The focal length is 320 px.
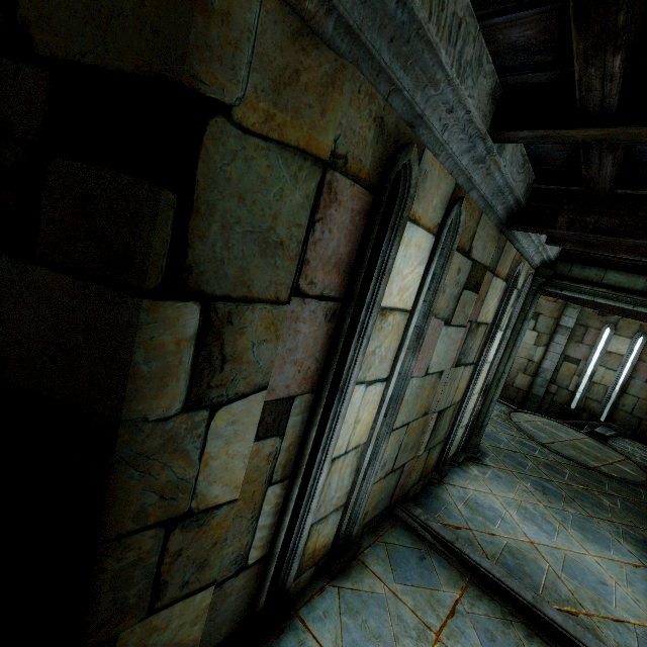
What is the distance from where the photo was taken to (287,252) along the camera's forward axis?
1577mm

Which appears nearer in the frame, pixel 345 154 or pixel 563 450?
pixel 345 154

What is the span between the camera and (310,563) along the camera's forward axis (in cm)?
295

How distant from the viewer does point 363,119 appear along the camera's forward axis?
1.63 meters

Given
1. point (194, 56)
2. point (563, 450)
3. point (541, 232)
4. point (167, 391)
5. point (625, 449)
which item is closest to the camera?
point (194, 56)

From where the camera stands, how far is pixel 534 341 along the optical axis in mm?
13172

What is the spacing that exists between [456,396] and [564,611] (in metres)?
2.52

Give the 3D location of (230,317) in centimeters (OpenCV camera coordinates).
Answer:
(-43, -3, 150)

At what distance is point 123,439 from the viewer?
1.38 m

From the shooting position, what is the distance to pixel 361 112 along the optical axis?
63.3 inches

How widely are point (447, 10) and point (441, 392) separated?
11.9ft

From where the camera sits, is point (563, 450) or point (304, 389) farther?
point (563, 450)

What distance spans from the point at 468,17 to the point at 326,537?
12.7 feet

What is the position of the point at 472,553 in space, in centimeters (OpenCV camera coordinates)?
(176, 272, 382)

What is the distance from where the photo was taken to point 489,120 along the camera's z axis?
2.25 m

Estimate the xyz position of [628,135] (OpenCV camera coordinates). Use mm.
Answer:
(1768, -1087, 1876)

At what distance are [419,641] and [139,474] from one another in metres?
3.04

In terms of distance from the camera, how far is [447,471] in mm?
5473

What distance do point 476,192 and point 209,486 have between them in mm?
3058

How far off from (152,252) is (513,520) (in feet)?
20.0

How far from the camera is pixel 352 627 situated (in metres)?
2.81

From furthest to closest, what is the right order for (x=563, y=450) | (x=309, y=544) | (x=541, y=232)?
(x=563, y=450) > (x=541, y=232) > (x=309, y=544)

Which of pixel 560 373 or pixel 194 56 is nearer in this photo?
pixel 194 56
